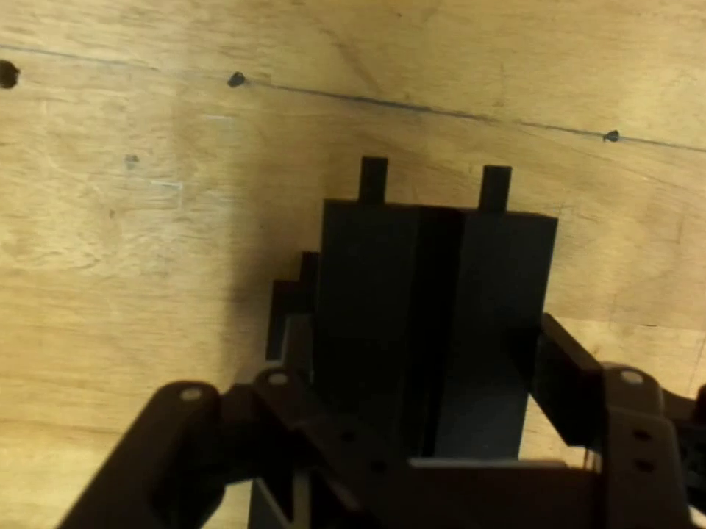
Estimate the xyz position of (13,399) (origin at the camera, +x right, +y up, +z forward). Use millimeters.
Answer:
(-135, -54, 206)

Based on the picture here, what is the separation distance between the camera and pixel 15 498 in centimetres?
21.7

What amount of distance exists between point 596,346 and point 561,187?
0.073 metres

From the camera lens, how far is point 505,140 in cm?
21.1

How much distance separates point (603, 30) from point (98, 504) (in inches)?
8.64

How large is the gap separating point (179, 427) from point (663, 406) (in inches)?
3.92

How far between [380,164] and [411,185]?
53mm

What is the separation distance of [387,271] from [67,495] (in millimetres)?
176

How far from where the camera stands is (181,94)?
18.8 centimetres

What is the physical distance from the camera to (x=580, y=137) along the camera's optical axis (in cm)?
21.5

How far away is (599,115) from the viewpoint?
21.4cm

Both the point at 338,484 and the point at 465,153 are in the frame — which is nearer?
the point at 338,484

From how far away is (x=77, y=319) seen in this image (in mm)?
202

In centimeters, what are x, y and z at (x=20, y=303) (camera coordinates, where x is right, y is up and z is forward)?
(-12.6, -1.5, 19.7)

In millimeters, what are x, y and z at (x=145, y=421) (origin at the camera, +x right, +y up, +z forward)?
(-40, -30, 102)

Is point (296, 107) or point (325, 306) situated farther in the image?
point (296, 107)

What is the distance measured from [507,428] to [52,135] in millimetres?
181

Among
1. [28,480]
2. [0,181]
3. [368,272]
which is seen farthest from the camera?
[28,480]

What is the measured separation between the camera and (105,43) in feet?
0.589

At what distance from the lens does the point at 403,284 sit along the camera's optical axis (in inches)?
6.07

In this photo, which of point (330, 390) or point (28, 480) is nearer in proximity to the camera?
point (330, 390)

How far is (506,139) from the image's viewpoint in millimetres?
211

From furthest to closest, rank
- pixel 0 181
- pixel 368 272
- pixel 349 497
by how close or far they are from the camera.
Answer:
1. pixel 0 181
2. pixel 368 272
3. pixel 349 497
